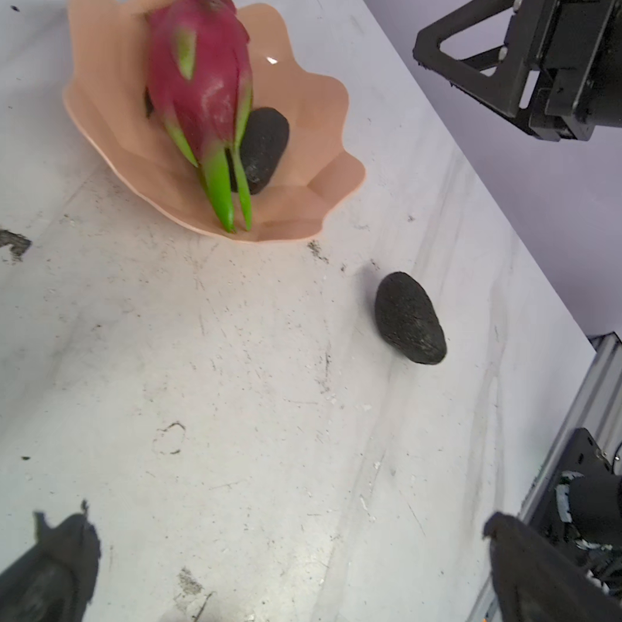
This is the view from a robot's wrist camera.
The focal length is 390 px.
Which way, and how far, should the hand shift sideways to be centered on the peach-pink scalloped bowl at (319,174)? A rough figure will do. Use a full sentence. Lining my fingers up with the peach-pink scalloped bowl at (319,174) takes a sideways move of 20 mm right.
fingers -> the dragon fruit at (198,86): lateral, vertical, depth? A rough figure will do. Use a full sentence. The TCP reaches the dragon fruit at (198,86) after a tool-frame translation of 73 mm left, 97 mm up and 262 mm forward.
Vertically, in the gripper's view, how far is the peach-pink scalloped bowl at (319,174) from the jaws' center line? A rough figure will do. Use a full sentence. In the end effector frame, the vertical misalignment between the approach axis and the peach-pink scalloped bowl at (319,174) is 29 mm up.
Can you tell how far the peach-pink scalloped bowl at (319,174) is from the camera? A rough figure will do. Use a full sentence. The range from the camera to the peach-pink scalloped bowl at (319,174) is 381 mm.
